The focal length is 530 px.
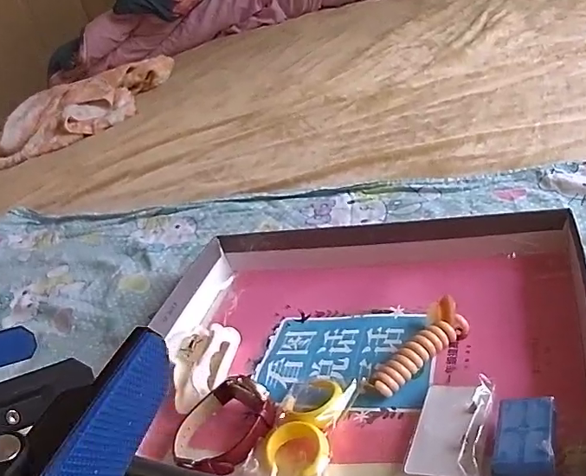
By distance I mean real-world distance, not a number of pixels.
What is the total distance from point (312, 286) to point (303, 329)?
48 mm

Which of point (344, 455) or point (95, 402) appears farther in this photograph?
point (344, 455)

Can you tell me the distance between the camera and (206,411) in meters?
0.327

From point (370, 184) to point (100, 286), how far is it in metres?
0.294

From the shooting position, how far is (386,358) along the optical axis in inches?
13.12

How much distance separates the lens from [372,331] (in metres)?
0.359

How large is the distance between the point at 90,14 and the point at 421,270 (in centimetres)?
295.5

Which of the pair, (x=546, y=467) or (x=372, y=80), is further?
(x=372, y=80)

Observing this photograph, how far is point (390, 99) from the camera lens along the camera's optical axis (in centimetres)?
70.9

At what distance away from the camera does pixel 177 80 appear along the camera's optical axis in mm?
1232

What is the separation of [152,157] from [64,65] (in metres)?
0.908

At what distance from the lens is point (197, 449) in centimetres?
32.0

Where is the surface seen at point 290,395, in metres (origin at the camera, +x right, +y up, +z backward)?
(-0.004, -0.100, -0.326)

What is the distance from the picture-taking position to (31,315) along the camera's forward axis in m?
0.519

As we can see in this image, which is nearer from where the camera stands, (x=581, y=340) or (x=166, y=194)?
(x=581, y=340)

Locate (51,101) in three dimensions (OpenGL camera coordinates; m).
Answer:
(-0.602, 0.313, -1.177)

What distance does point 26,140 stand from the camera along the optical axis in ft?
3.691

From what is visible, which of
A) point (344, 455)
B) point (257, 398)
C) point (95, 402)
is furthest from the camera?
point (257, 398)

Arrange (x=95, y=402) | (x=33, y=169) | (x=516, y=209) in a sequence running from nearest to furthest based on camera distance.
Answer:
(x=95, y=402) → (x=516, y=209) → (x=33, y=169)

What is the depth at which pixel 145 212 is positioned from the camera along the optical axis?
628 mm

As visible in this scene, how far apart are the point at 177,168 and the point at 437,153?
36.5 centimetres

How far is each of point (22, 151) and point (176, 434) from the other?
1023mm

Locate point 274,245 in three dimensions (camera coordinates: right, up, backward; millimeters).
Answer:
(-16, -6, -452)
